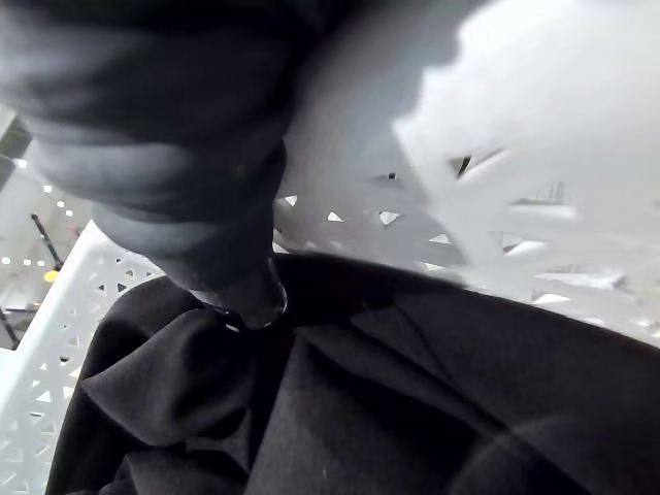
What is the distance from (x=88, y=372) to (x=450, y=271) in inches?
4.60

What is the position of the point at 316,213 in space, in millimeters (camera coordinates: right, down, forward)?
(-1, -12, 81)

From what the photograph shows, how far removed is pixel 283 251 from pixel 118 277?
0.113 m

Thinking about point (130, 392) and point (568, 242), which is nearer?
point (568, 242)

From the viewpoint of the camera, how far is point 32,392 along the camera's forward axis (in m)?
0.135

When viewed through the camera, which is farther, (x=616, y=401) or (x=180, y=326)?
(x=180, y=326)

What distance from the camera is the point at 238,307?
0.088 m

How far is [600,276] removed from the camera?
0.066 meters

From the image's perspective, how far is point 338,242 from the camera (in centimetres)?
8.9

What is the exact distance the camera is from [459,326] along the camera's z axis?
0.276 feet

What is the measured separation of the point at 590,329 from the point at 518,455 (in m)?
0.036

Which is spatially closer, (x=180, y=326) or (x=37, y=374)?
(x=180, y=326)

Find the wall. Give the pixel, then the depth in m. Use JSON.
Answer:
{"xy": [496, 134], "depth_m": 0.049}

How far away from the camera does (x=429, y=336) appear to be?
0.085 metres

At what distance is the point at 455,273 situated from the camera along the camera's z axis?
81 mm

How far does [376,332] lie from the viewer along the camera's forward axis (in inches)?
3.51

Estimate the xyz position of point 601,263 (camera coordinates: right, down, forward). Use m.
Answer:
(0.056, 0.001, 0.063)

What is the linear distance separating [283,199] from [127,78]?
44mm
